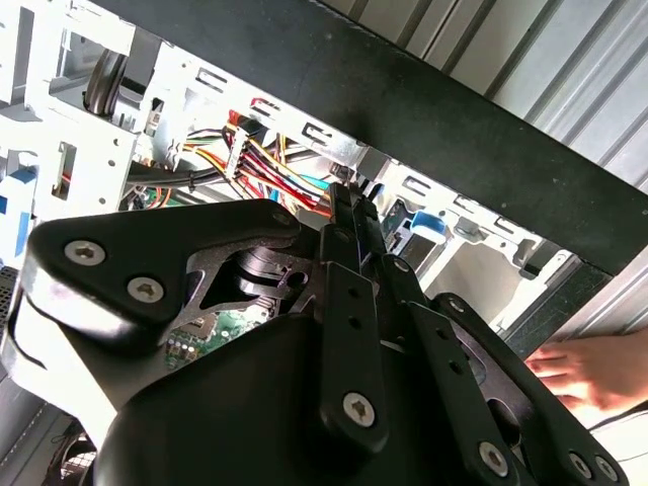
[request] I want to know how far the spot at (33, 61) is from the camera. [cm] Format: JSON
[reply] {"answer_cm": 15.2}
[request] farther from camera: the spot at (145, 399) or the spot at (112, 161)? Format: JSON
[reply] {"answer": "spot at (112, 161)"}
[request] When you look at this picture and think about how far things are from the camera, which would you say is nearer, the spot at (94, 135) or the spot at (513, 294)? Format: JSON
[reply] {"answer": "spot at (94, 135)"}
[request] Say the depth of the spot at (553, 159). [cm] Format: JSON
[reply] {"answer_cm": 15.6}
